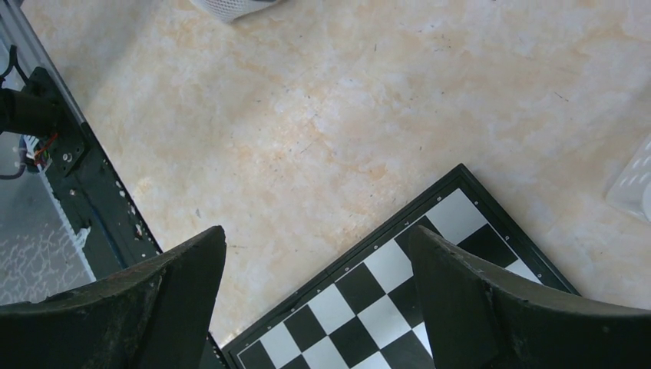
The range from the camera to the spot at (565, 161) is 10.6 inches.
The range from the camera to the checkerboard at (400, 308) is 11.5 inches.
The range from the camera to the spot at (351, 149) is 13.3 inches.
The range from the camera to the spot at (215, 277) is 5.2 inches.
The range from the camera to the spot at (556, 101) is 10.7 inches.
The range from the camera to the spot at (39, 59) is 22.1 inches.
